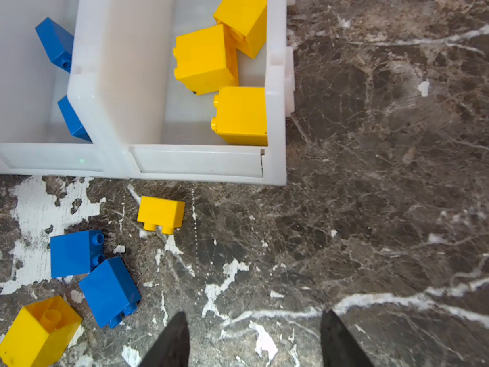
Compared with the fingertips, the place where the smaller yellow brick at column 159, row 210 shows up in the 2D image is higher.
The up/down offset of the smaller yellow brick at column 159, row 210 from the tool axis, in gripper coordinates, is 34 millimeters down.
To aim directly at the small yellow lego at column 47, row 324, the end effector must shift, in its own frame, down.
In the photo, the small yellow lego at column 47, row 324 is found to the left of the gripper.
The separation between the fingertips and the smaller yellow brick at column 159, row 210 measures 140 millimeters.
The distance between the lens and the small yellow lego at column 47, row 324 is 207 millimeters.
